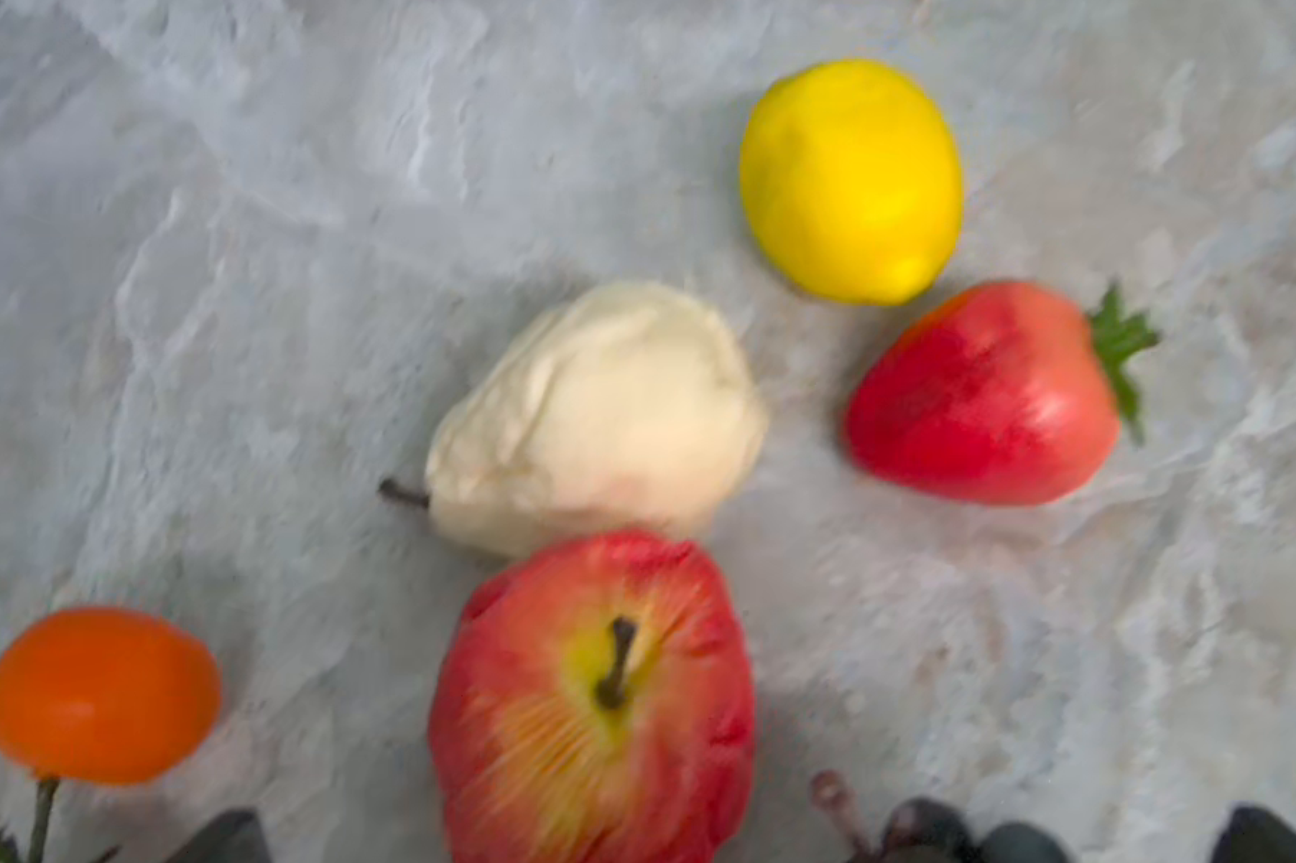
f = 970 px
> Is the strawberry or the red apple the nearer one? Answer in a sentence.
It's the red apple.
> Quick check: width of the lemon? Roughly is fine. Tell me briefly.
3in, roughly.
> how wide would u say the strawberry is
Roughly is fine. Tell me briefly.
About 3in across.
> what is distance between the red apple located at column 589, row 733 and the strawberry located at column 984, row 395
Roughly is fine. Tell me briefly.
Around 5in, point to point.
